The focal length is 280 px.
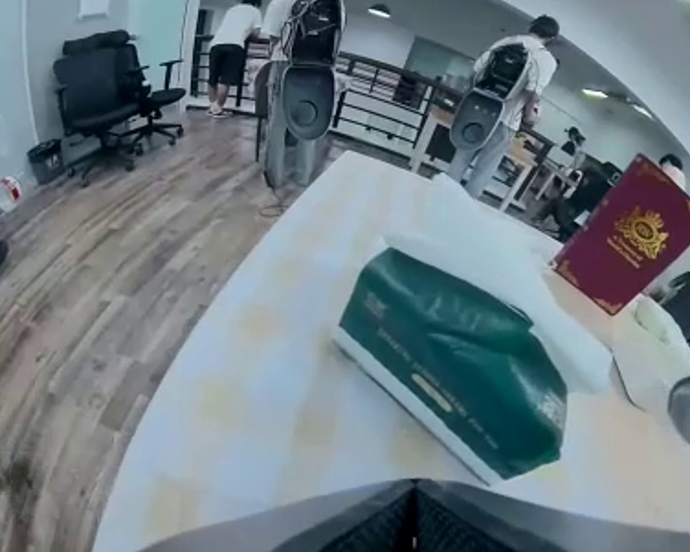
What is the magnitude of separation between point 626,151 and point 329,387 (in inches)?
248.27

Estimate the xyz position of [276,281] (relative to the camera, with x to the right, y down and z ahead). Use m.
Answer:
(-0.065, 0.004, 0.271)

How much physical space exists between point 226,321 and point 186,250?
145.1 centimetres

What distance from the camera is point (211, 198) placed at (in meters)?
1.897

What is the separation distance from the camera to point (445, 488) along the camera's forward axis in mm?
74

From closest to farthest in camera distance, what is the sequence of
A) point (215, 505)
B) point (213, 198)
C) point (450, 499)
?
1. point (450, 499)
2. point (215, 505)
3. point (213, 198)

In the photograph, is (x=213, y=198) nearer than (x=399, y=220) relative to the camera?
No

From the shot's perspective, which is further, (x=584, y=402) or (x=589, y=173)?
(x=589, y=173)

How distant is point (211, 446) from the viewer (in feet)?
0.484

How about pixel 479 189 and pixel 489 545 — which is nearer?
pixel 489 545

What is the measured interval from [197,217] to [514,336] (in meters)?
1.903

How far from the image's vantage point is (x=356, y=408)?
0.184m

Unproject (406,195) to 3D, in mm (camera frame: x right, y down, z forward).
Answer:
(109, -154, 519)

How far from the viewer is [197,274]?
1.341m

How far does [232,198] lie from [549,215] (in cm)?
294.0

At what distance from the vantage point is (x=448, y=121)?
2.330m

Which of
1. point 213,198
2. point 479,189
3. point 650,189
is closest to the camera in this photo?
point 650,189

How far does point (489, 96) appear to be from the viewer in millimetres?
1716

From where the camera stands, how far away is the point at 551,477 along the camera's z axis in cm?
14.9

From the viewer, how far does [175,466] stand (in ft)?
0.440

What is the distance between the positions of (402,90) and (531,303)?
4.285m

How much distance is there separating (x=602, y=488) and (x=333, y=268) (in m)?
0.364

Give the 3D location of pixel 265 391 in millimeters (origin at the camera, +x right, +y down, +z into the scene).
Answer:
(-58, 77, 183)
